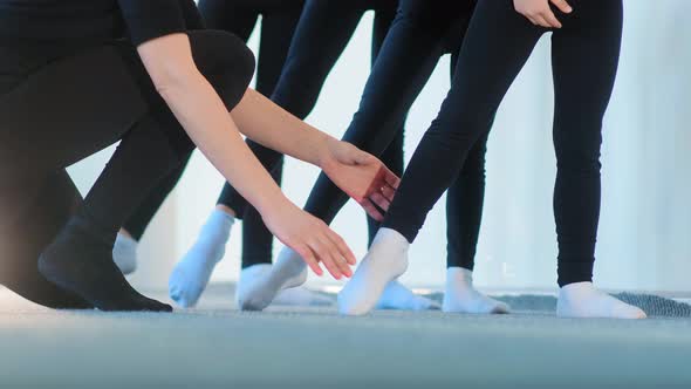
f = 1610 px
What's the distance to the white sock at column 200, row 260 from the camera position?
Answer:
3.29 meters
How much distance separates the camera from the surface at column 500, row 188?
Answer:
4.41 meters
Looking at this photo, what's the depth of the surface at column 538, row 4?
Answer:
2.56 meters
